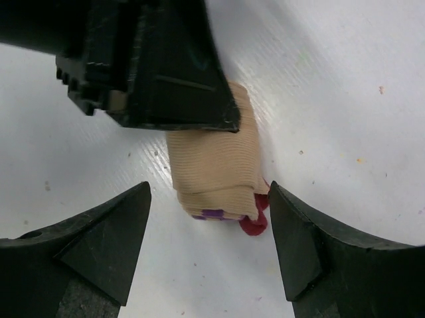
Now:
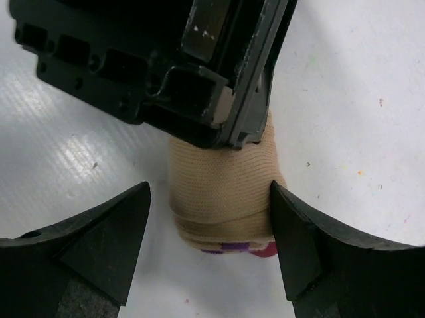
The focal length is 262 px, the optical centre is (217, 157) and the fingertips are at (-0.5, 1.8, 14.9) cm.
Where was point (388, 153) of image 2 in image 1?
[393, 140]
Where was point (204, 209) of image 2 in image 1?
[190, 182]
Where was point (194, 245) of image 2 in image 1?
[189, 212]
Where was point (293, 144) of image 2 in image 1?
[286, 134]
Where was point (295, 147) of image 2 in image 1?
[288, 137]
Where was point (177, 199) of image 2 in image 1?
[173, 176]
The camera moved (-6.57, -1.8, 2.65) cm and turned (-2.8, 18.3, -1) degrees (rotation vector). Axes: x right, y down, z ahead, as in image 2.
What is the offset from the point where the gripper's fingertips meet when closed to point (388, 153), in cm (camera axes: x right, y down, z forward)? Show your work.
Match in image 1: (393, 140)
Lens distortion: small
With the camera's turn undone = (393, 140) rotated by (2.8, -18.3, 1) degrees = (291, 132)
Parallax in x = 291 - 388 = -97 px
Pixels from centre = 291 - 217 = 74 px
Depth = (focal length · move right - pixels from centre · move ahead) / parallax = (262 · (-6.57) - 74 · 2.65) / (-97) = (-1721.34 - 196.1) / (-97) = -1917.44 / (-97) = 19.8 cm
Right of the camera ≈ 13.1 cm
Down from the camera ≈ -0.3 cm
Offset = (right, down, depth) - fingertips = (13.1, -0.3, 19.8) - (-0.5, 1.8, 14.9) = (13.6, -2.1, 4.9) cm
Is that point where the fingertips would close? no
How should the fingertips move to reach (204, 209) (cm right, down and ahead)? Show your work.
Match in image 1: (190, 182)
Lens distortion: small
With the camera's turn undone = (190, 182) rotated by (2.8, -18.3, 1) degrees = (99, 169)
Parallax in x = 99 - 204 = -105 px
Pixels from centre = 99 - 217 = -118 px
Depth = (focal length · move right - pixels from centre · move ahead) / parallax = (262 · (-6.57) - (-118) · 2.65) / (-105) = (-1721.34 - (-312.7)) / (-105) = -1408.64 / (-105) = 13.4 cm
Right of the camera = (x - centre x) · depth / focal length = (204 - 217) · 13.4 / 262 = -0.7 cm
Down from the camera = (y - centre y) · depth / focal length = (209 - 157) · 13.4 / 262 = 2.7 cm
Offset = (right, down, depth) - fingertips = (-0.7, 2.7, 13.4) - (-0.5, 1.8, 14.9) = (-0.2, 0.9, -1.5) cm
Is that point where the fingertips would close? yes
